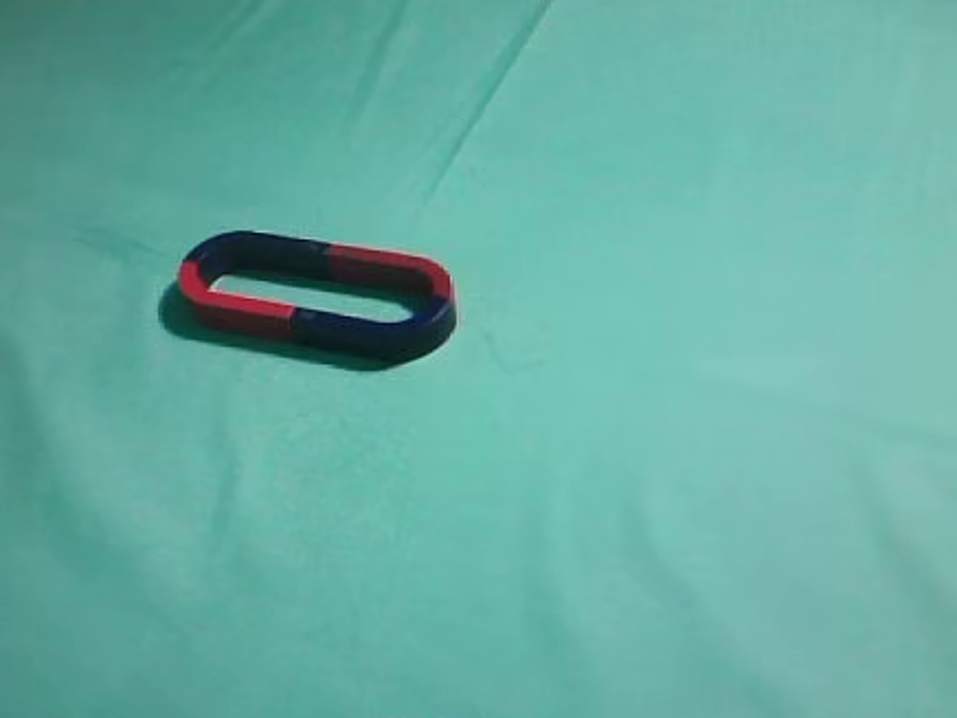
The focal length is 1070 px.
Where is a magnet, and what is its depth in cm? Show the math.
Pixel: (374, 330)
Edge pixels: (178, 277), (454, 317)
Size in pixels = √((454 − 178)² + (317 − 277)²) = 279 px
Actual size ≈ 14.9 cm
Distance from the camera = focal length × actual size ÷ size in pixels = 1070 × 14.9 ÷ 279 = 57.1 cm
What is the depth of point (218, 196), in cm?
64.4
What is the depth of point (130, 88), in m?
0.714
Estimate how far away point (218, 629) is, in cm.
45.9
